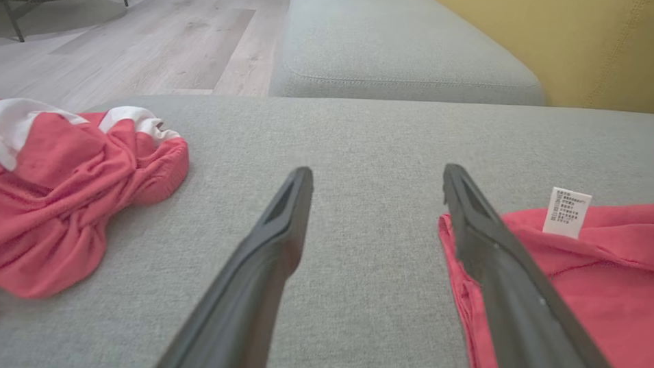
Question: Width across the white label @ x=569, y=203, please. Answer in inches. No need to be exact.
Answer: About 1 inch across.

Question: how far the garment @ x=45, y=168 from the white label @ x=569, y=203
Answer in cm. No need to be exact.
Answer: Roughly 34 centimetres in a straight line.

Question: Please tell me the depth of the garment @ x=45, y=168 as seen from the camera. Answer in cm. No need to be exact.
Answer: Roughly 21 centimetres from the viewpoint.

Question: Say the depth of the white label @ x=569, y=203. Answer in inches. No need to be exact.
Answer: The white label @ x=569, y=203 sits about 9 inches away.

